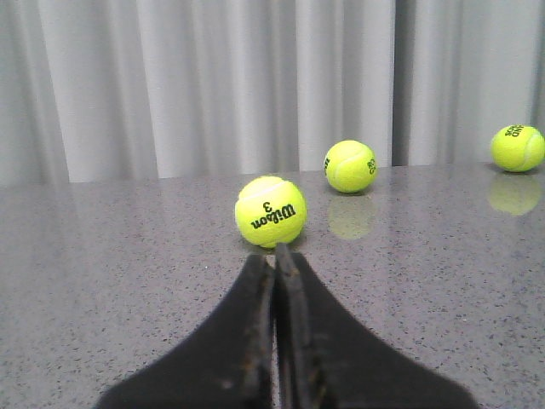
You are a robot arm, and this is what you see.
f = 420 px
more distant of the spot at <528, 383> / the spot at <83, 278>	The spot at <83, 278>.
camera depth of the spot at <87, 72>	64.2 cm.
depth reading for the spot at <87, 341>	28.4 cm.
